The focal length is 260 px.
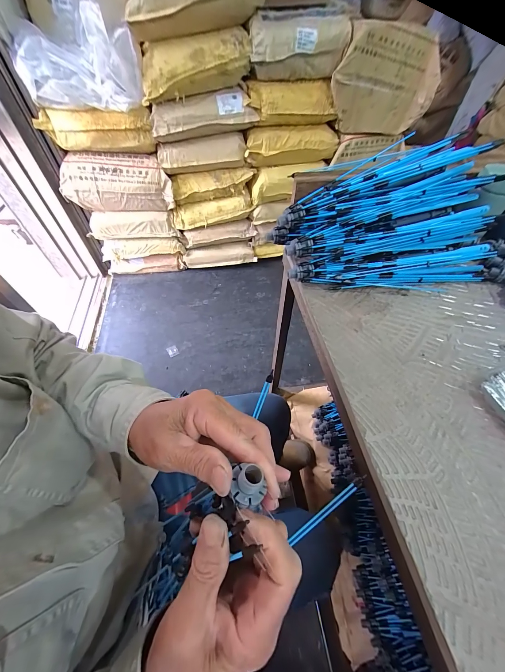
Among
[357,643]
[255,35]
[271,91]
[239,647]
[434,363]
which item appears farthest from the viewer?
[271,91]

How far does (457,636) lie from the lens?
0.603 feet

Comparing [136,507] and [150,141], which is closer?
[136,507]

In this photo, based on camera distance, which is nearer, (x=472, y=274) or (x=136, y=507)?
(x=136, y=507)

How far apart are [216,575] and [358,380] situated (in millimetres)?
229

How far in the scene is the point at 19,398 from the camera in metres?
0.199

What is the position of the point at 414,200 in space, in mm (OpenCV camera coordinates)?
(228, -192, 366)

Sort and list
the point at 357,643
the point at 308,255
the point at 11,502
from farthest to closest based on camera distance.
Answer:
1. the point at 357,643
2. the point at 308,255
3. the point at 11,502

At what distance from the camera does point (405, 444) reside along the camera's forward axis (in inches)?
10.32

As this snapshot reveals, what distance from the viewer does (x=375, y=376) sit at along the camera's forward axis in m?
0.308

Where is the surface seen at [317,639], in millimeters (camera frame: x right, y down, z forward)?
(173, 806, 686)

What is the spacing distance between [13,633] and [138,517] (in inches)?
7.14

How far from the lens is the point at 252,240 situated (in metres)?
1.449

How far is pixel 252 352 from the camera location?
123.2 cm

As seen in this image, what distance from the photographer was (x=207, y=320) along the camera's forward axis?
1.327m

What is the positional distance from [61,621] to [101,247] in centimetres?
146.6

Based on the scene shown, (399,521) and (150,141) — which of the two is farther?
(150,141)

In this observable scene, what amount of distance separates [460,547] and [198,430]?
0.780 feet

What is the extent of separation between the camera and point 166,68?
35.53 inches

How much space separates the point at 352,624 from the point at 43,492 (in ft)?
2.505

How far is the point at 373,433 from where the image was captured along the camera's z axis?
26.8cm

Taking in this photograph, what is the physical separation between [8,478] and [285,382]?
3.242 ft

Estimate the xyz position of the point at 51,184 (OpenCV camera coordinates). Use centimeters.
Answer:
(-84.9, -64.0, 109.3)
